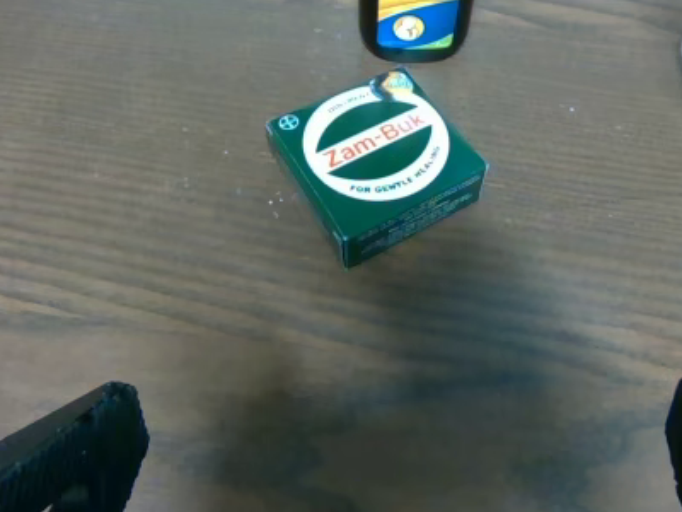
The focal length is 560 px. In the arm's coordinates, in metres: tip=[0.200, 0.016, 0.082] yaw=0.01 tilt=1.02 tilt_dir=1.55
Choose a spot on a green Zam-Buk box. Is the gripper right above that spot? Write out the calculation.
Green Zam-Buk box: pixel (382, 162)
Spot straight below the gripper: (375, 478)
Offset right in the image ≈ 0.000 m
Offset up in the image ≈ 0.106 m
Image right, in the arm's axes = (cos(yaw), sin(yaw)) = (cos(0.01), sin(0.01)) = (1.000, 0.010)
Image up, in the arm's axes = (-sin(yaw), cos(yaw)) = (-0.010, 1.000)
Move = offset right × image right + offset up × image up = 0.000 × (1.000, 0.010) + 0.106 × (-0.010, 1.000) = (-0.001, 0.106) m
New position = tip + move = (0.200, 0.016) + (-0.001, 0.106) = (0.199, 0.122) m
Length of the move = √((-0.001)² + 0.106²) = 0.106 m
Lined up (within 0.02 m)? 0.106 ≥ 0.02, so no
